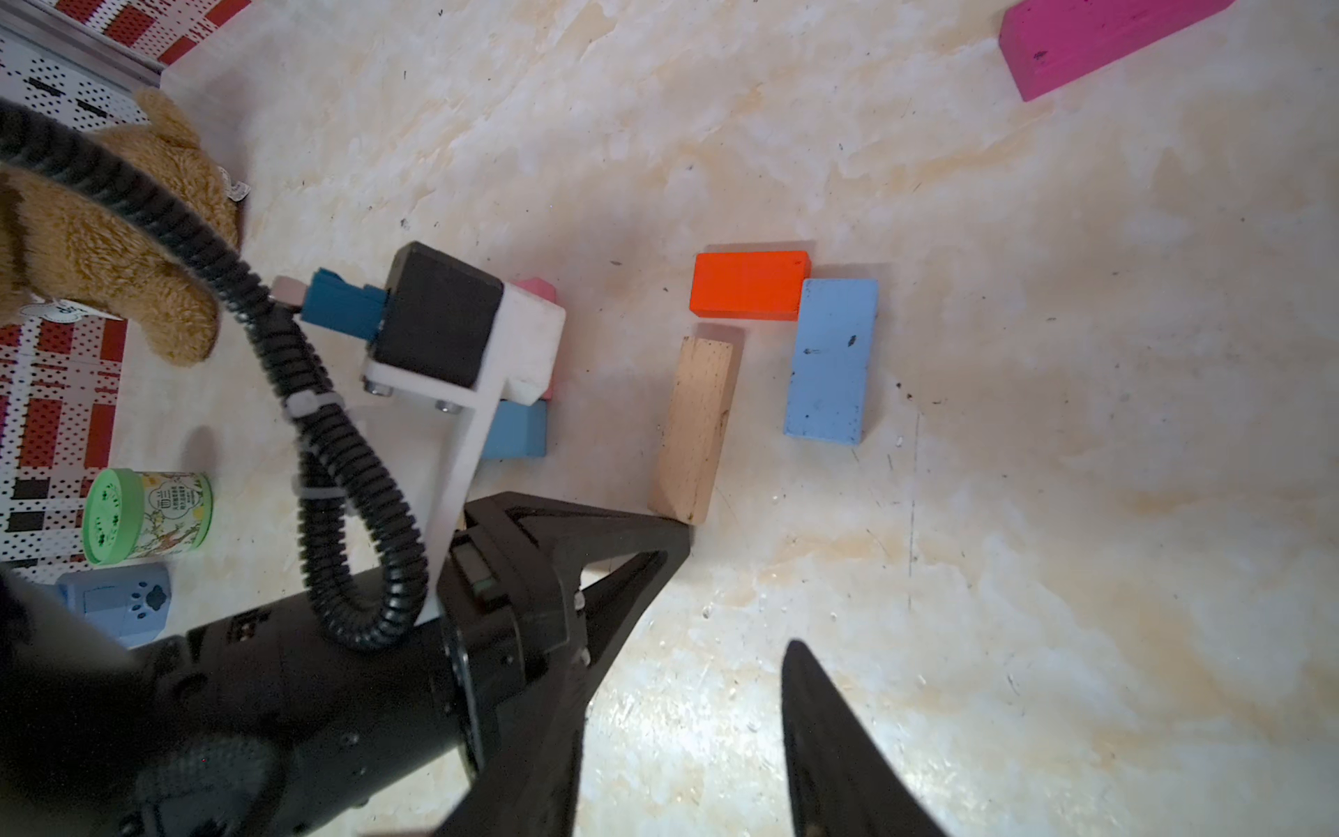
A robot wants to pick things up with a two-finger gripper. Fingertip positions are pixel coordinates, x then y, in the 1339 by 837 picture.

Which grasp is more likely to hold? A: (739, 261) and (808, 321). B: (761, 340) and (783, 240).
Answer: B

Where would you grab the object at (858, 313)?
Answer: [[778, 458], [782, 241]]

